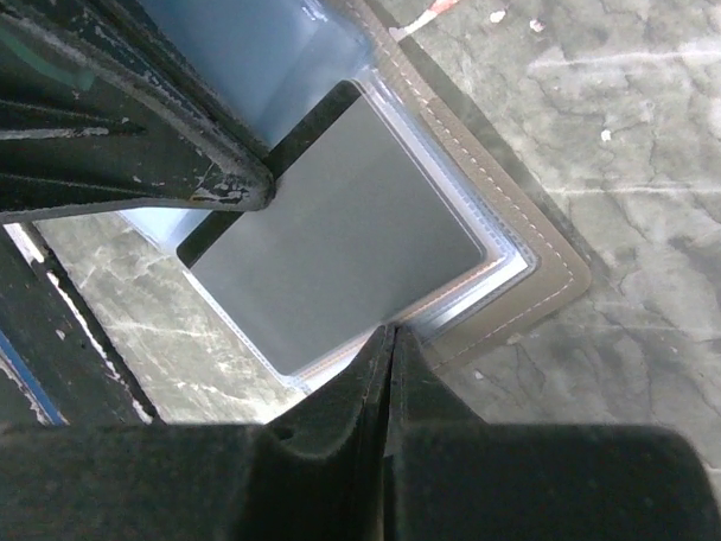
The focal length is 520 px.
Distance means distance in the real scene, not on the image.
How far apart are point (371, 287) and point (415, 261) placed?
0.053 ft

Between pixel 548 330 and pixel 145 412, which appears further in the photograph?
pixel 145 412

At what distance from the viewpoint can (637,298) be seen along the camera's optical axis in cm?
12.1

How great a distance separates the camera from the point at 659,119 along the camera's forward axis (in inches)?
4.13

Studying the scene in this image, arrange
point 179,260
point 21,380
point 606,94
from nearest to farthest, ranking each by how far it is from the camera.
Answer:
point 606,94 < point 179,260 < point 21,380

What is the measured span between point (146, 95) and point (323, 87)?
44mm

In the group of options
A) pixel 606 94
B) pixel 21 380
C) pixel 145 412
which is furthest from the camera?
pixel 21 380

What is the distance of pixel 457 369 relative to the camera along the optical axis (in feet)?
0.497

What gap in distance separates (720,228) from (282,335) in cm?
12.5

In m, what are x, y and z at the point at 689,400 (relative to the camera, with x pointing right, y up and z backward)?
(0.085, -0.034, -0.124)

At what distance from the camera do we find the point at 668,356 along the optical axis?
0.401 feet

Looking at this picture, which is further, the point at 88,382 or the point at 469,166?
the point at 88,382

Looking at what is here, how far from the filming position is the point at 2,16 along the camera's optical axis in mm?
91

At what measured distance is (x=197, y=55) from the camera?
0.470 ft

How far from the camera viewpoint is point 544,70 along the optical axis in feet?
0.368

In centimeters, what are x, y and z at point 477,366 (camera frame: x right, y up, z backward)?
(3.5, -2.8, -14.9)

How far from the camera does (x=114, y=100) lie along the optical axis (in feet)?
0.353

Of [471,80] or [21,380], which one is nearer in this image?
[471,80]

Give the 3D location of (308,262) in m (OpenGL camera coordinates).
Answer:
(-0.015, 0.002, -0.153)

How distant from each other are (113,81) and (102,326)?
0.148 m

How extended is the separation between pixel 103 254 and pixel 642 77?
0.191 m

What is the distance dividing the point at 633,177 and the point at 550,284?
3.3 centimetres

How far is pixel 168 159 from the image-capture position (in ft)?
0.404
